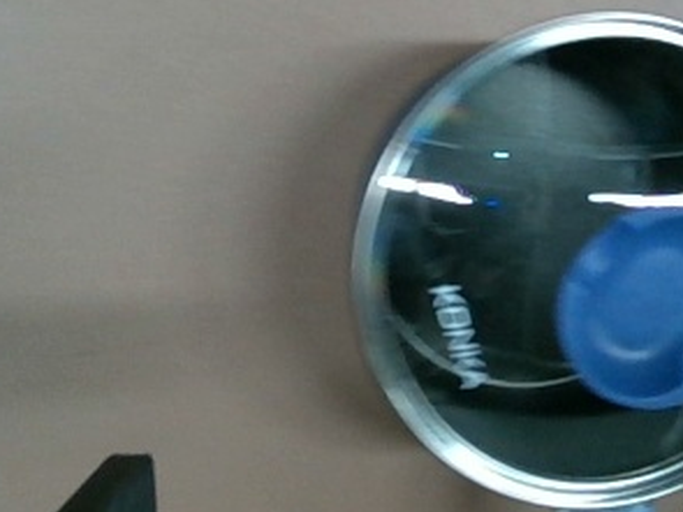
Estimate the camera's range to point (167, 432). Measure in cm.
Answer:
38.8 cm.
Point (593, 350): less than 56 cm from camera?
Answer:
Yes.
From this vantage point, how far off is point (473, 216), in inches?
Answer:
12.9 in.
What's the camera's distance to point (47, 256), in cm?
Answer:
37.2 cm.
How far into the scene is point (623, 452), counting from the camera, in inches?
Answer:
12.8 in.
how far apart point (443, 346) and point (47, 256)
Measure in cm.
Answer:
16.1 cm.
